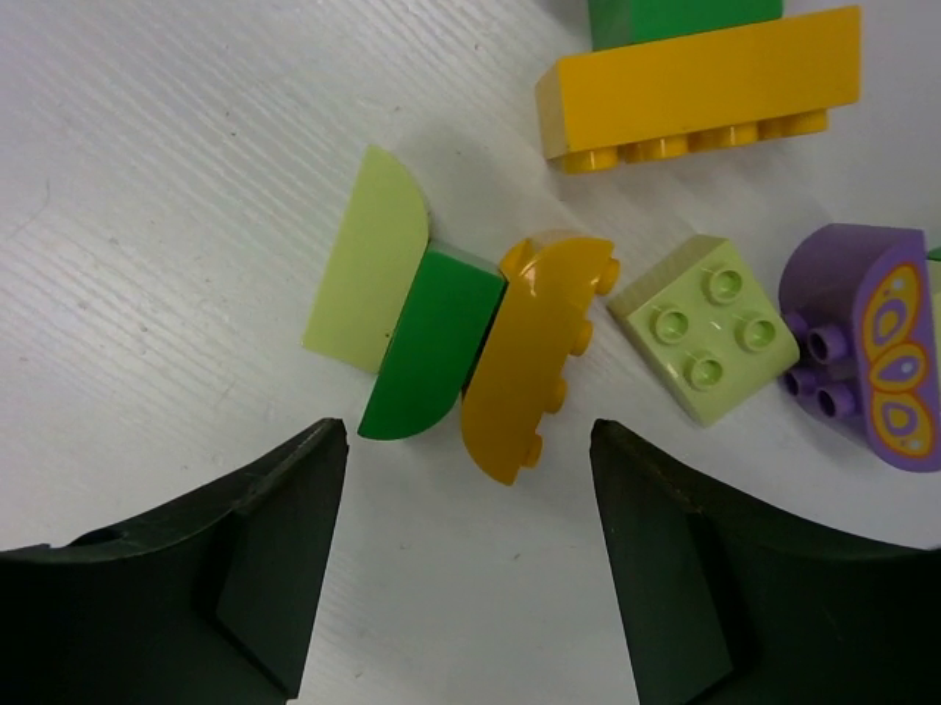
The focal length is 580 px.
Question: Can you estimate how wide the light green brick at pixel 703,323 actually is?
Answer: about 0.033 m

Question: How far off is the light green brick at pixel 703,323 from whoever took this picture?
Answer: about 0.145 m

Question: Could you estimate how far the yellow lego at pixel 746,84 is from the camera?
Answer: about 0.119 m

